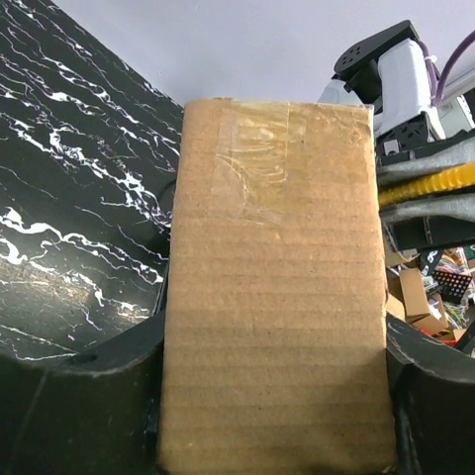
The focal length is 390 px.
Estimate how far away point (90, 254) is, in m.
0.493
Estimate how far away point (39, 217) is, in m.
0.461
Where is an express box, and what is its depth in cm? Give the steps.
Location: (276, 287)
Endpoints: (168, 286), (385, 286)
Apparent size = 385 − 168 = 217 px
True size ≈ 4.9 cm
Distance = focal length × true size / apparent size = 390 × 4.9 / 217 = 8.8 cm
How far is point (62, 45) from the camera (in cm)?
60.2
